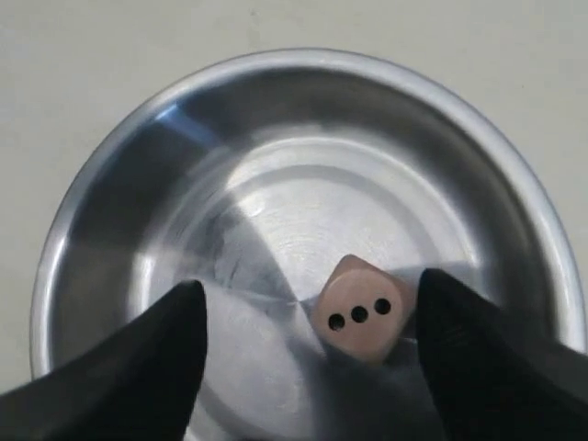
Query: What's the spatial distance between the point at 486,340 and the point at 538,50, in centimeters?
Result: 14.8 centimeters
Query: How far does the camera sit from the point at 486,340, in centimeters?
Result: 8.1 centimeters
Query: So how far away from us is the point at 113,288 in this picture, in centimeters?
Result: 19.2 centimeters
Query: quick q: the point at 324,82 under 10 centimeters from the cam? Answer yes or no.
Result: no
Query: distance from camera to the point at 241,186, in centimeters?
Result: 19.9 centimeters
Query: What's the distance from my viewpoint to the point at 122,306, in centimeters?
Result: 19.5 centimeters
